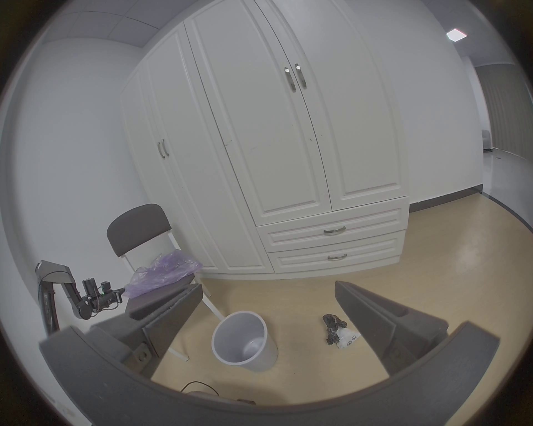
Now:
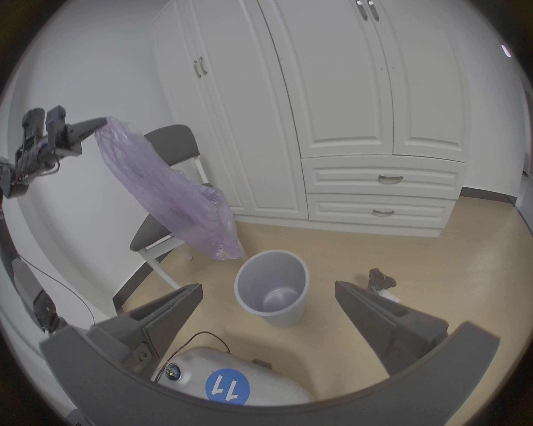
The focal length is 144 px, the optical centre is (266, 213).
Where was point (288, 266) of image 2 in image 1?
[254, 322]
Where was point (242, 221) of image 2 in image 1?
[219, 278]
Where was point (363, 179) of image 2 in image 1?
[311, 235]
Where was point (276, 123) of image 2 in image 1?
[230, 200]
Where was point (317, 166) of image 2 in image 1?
[271, 231]
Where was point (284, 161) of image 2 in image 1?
[242, 229]
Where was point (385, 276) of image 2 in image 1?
[336, 320]
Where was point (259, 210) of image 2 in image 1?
[231, 269]
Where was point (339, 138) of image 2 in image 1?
[283, 207]
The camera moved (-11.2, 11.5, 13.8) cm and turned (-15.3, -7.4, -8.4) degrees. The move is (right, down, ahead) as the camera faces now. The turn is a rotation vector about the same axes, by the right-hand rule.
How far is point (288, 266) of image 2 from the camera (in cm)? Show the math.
Same point in image 1: (254, 322)
Lens distortion: too large to triangulate
Estimated depth: about 49.9 cm
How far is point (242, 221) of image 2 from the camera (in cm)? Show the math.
Same point in image 1: (219, 278)
Lens distortion: too large to triangulate
Estimated depth: about 113.0 cm
